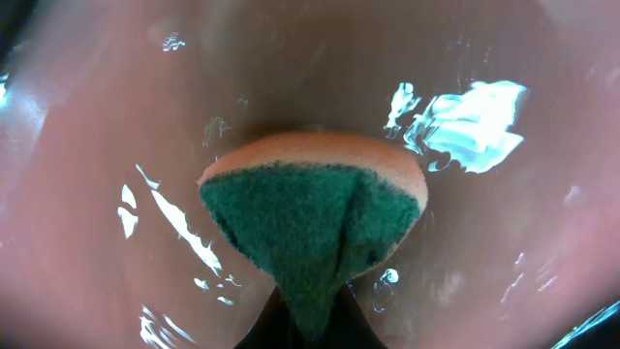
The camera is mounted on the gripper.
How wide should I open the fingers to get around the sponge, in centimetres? 4.6 cm.
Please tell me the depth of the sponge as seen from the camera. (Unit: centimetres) 6.7 cm.
